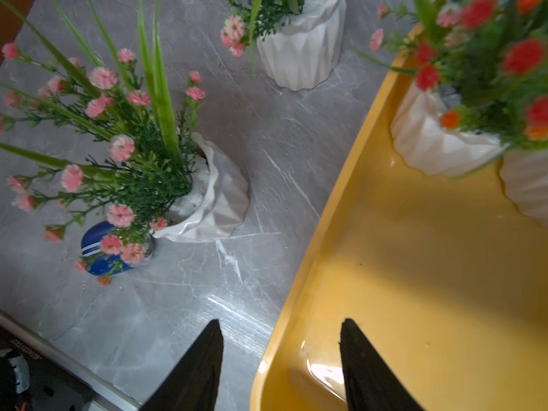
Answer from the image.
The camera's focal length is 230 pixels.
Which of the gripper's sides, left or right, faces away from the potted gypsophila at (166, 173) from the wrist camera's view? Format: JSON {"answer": "right"}
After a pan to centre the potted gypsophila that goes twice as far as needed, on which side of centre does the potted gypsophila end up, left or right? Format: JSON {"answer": "right"}
